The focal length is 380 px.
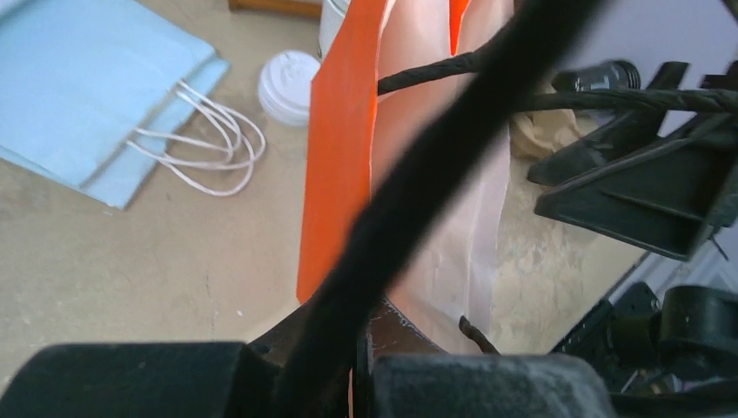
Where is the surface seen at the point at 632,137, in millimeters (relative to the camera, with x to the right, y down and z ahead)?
(182, -53, 262)

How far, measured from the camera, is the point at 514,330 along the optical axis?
44.7 cm

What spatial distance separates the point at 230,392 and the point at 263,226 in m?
0.376

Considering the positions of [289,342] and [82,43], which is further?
[82,43]

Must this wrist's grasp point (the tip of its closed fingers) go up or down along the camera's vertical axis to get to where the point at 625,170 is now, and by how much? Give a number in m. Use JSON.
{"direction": "up", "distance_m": 0.048}

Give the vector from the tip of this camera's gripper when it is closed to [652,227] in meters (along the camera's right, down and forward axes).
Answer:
(0.162, -0.017, 0.058)

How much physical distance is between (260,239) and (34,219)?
0.645 ft

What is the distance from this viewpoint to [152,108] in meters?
0.382

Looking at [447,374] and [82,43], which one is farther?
[82,43]

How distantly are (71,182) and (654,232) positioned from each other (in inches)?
17.88

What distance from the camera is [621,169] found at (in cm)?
20.5

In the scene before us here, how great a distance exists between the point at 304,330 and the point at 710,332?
0.443m

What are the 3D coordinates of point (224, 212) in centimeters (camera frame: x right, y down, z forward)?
(-15.6, -0.1, 38.7)

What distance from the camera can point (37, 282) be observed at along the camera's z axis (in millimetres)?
317

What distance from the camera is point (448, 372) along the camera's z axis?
3.3 centimetres

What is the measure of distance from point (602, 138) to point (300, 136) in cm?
31.0

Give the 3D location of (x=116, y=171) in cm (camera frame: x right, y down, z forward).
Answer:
(-25.0, -3.9, 35.8)

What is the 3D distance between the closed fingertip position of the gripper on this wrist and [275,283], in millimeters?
253

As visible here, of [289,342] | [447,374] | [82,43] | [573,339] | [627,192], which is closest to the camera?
[447,374]

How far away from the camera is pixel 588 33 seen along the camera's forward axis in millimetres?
609

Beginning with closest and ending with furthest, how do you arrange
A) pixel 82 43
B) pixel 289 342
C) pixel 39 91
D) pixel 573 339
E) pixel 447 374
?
pixel 447 374
pixel 289 342
pixel 39 91
pixel 82 43
pixel 573 339

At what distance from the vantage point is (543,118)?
51.4cm

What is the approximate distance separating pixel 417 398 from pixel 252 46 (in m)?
0.513

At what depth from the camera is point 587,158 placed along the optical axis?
0.276 metres

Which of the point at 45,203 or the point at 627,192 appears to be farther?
the point at 45,203

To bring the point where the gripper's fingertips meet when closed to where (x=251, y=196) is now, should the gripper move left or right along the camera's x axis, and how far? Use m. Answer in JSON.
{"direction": "left", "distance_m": 0.125}

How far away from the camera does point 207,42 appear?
0.448 meters
